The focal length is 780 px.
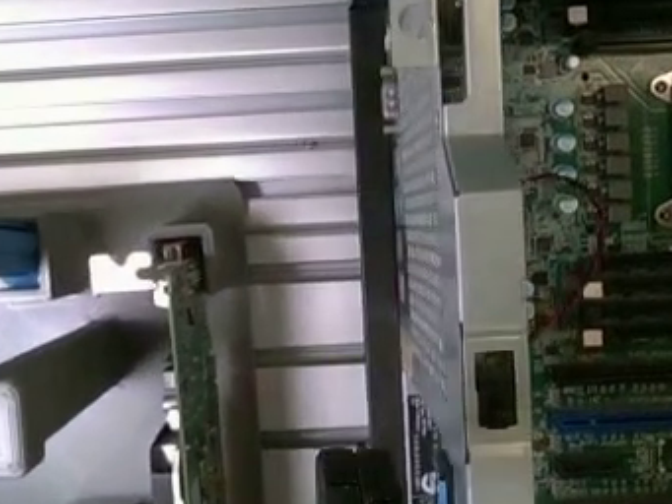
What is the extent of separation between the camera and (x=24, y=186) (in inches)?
14.10

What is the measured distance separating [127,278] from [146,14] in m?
0.173

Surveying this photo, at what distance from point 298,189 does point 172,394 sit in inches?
4.66

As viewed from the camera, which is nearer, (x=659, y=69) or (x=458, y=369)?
(x=458, y=369)

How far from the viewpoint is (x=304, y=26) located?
0.358 m

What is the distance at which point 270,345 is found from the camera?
36.3 centimetres

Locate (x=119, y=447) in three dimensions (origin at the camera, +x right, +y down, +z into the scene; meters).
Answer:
(-0.100, 0.090, 0.352)

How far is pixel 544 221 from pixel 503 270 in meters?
0.160

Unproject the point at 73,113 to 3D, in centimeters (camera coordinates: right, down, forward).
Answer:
(-12.3, -6.5, 35.8)

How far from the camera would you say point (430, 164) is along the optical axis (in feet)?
0.768

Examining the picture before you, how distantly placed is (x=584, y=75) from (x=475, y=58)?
0.153 meters

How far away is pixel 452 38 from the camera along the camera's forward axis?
0.209m

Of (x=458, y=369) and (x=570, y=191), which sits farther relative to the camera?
(x=570, y=191)

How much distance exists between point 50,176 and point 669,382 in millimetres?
296

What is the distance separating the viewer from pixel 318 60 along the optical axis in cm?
35.9

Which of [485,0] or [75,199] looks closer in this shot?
[485,0]

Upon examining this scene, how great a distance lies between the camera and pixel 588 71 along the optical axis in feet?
1.126

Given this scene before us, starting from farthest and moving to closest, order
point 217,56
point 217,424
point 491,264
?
point 217,56, point 217,424, point 491,264

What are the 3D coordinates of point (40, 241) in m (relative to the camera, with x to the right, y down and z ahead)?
(-0.122, -0.004, 0.315)

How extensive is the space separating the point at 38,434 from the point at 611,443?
246 millimetres

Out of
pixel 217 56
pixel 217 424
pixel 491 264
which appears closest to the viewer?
pixel 491 264

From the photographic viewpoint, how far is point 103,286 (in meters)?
0.234

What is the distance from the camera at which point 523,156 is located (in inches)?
13.59
